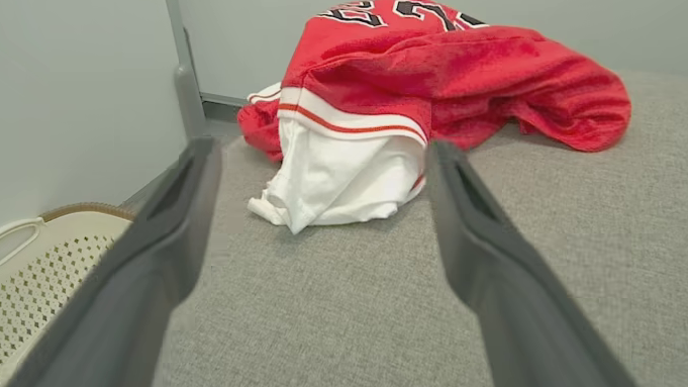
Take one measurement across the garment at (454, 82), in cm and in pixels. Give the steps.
Actual span ≈ 25.3 cm
Edge pixels: (252, 146), (566, 47)
Apparent span = √((566 − 252)² + (146 − 47)²) = 329 px
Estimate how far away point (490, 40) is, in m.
0.348
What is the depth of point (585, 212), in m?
0.287
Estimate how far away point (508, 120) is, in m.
0.366
